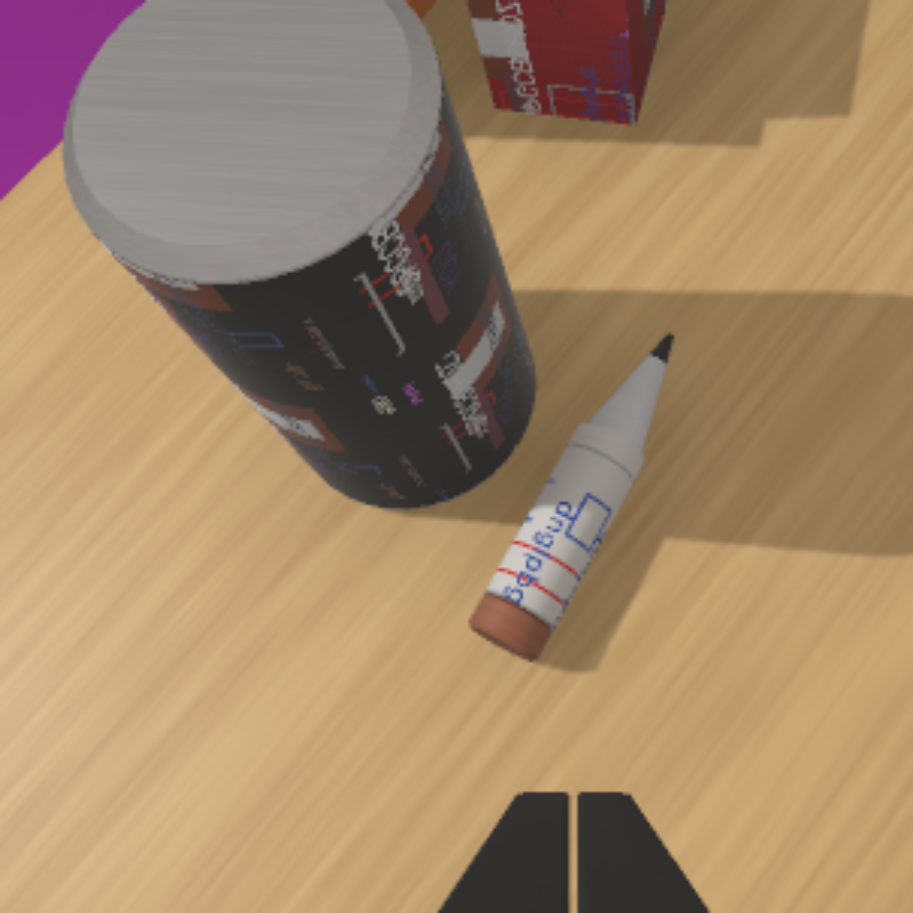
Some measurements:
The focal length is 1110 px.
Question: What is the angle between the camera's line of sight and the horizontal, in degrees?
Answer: 65°

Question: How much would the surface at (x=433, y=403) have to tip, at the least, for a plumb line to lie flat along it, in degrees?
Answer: 0°

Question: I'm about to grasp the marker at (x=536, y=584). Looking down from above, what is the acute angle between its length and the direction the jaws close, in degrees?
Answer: 62°

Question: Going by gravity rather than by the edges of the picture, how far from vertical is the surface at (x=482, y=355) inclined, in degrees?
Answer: 0°

